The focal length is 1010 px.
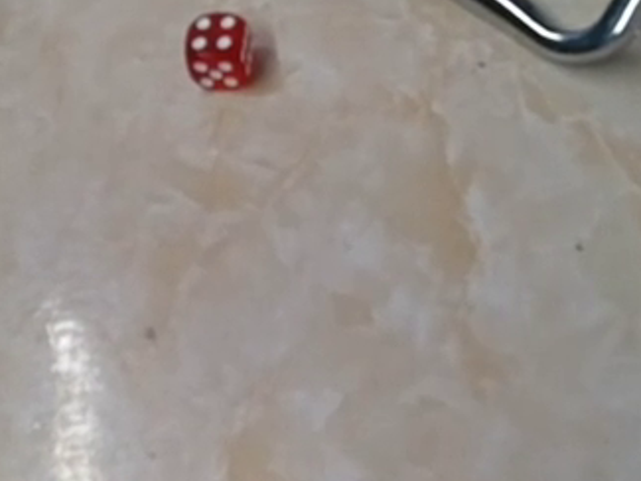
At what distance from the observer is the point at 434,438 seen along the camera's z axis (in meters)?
0.224

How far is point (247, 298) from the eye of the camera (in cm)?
24.7

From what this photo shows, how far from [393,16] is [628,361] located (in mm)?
117

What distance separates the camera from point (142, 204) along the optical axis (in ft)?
0.870

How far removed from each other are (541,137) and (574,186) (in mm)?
17

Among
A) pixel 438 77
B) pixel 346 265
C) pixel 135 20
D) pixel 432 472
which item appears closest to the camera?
pixel 432 472

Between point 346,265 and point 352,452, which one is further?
point 346,265

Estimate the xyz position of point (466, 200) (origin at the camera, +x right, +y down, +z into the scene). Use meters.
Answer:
(0.036, -0.010, 0.251)

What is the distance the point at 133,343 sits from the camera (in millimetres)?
246

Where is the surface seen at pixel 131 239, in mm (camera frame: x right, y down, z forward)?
(-50, 0, 260)

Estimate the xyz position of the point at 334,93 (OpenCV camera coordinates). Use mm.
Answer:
(4, -40, 273)

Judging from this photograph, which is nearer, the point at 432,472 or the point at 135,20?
the point at 432,472

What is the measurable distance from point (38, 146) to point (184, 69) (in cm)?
4.7

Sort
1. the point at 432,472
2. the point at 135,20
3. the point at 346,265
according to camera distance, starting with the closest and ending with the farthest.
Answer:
the point at 432,472, the point at 346,265, the point at 135,20

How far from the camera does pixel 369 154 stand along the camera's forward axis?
262mm

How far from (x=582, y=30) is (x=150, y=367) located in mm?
138

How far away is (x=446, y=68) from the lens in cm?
27.1

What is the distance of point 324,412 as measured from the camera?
0.755ft

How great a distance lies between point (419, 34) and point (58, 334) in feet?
0.418

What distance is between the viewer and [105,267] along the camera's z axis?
25.8 cm

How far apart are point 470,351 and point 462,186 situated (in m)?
0.045

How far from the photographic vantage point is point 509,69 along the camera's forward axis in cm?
26.8

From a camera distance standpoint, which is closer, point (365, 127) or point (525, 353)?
point (525, 353)
